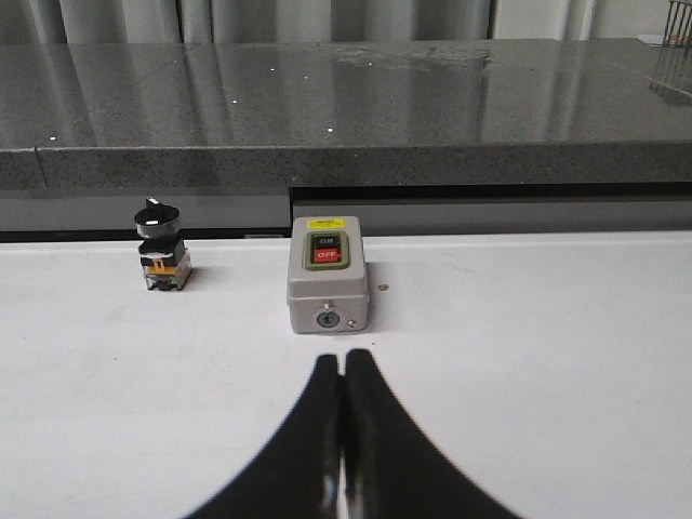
**Question:** How broad is the grey switch box?
**Answer:** 5.6 centimeters.

